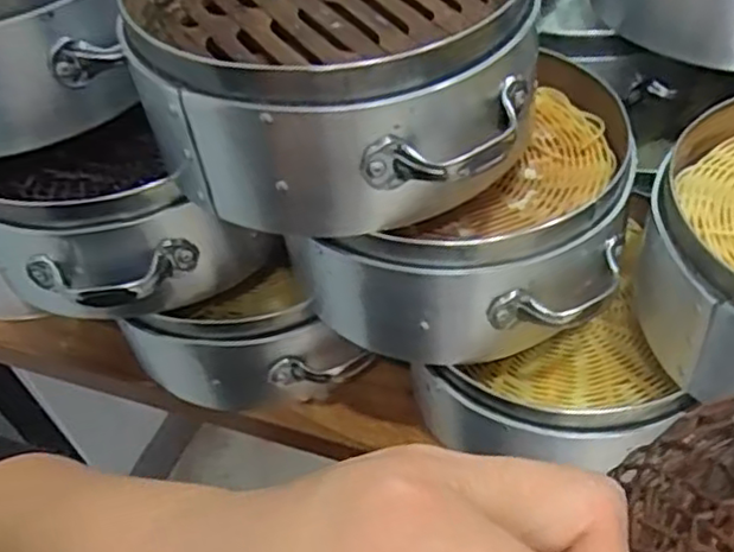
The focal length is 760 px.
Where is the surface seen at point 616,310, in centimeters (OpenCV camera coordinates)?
(14.9, 2.1, 43.8)

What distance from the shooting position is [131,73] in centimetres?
42.6

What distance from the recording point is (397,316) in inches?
15.24

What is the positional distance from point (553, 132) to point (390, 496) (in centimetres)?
32.2

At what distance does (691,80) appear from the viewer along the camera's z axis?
0.484m

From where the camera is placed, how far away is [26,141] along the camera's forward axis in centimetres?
42.6

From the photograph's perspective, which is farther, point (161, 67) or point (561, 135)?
point (561, 135)

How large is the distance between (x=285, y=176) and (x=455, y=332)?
12.1 centimetres

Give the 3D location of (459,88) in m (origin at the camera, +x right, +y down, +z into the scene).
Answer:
(0.040, -0.076, 0.321)

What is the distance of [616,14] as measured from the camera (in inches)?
18.72

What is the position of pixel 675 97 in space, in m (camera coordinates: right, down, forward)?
(0.203, -0.115, 0.492)

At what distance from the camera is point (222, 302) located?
1.539 ft

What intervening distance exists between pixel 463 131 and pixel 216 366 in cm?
20.7

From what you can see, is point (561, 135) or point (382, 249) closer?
point (382, 249)

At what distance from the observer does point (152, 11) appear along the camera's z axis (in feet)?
1.330

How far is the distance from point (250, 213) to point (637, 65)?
10.86 inches

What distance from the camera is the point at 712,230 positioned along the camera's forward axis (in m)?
0.366

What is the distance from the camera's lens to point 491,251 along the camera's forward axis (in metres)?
0.348

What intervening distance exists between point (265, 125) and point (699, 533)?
0.221 meters

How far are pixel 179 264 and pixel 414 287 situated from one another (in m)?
0.136
